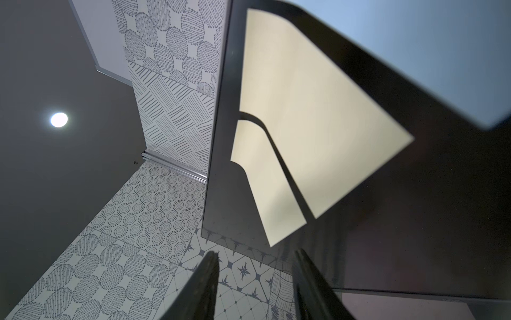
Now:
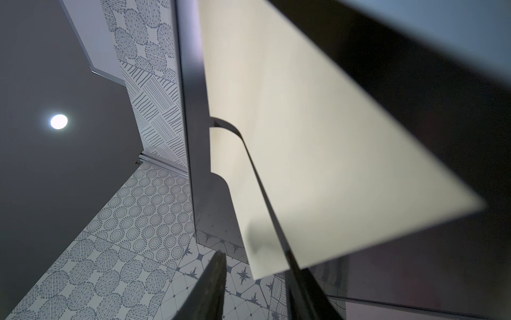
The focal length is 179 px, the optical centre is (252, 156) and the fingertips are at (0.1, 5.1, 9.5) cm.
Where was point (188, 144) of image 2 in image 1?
[215, 134]
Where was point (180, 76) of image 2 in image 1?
[221, 76]
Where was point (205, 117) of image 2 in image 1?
[235, 111]
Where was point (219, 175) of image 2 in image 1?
[238, 163]
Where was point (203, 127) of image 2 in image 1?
[231, 119]
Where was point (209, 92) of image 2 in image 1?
[242, 91]
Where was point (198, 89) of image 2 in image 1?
[233, 88]
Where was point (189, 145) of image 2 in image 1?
[216, 134]
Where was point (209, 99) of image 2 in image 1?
[241, 96]
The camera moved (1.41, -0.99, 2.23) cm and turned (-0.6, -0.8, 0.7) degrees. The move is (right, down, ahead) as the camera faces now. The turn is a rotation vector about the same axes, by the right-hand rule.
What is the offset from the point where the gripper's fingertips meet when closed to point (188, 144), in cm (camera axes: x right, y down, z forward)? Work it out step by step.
Same point in image 1: (215, 134)
Lens distortion: small
With the camera's turn undone = (215, 134) rotated by (0.6, 0.8, -0.7) degrees = (217, 133)
Shift in x = 217 - 188 = 29 px
Pixels from centre = 217 - 252 = -35 px
Depth = (focal length * move right - pixels from centre * move ahead) / shift = (179 * 1.41 - (-35) * 2.23) / 29 = (252.39 - (-78.05)) / 29 = 330.44 / 29 = 11.4 cm
Right of the camera = (x - centre x) * depth / focal length = (188 - 252) * 11.4 / 179 = -4.1 cm
Down from the camera = (y - centre y) * depth / focal length = (144 - 156) * 11.4 / 179 = -0.8 cm
Offset = (right, down, depth) - fingertips = (-4.1, -0.8, 11.4) - (0.1, 5.1, 9.5) = (-4.2, -5.9, 1.9) cm
Between the fingers? no
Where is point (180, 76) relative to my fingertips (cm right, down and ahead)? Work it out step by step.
Same point in image 1: (221, 76)
Lens distortion: small
With the camera's turn undone = (221, 76) rotated by (0.6, 0.8, -0.7) degrees = (222, 74)
Shift in x = 222 - 180 = 42 px
Pixels from centre = 222 - 252 = -30 px
Depth = (focal length * move right - pixels from centre * move ahead) / shift = (179 * 1.41 - (-30) * 2.23) / 42 = (252.39 - (-66.9)) / 42 = 319.29 / 42 = 7.6 cm
Right of the camera: about -3.1 cm
Down from the camera: about -3.2 cm
Offset = (right, down, depth) - fingertips = (-3.1, -3.2, 7.6) - (0.1, 5.1, 9.5) = (-3.2, -8.3, -1.9) cm
Between the fingers? no
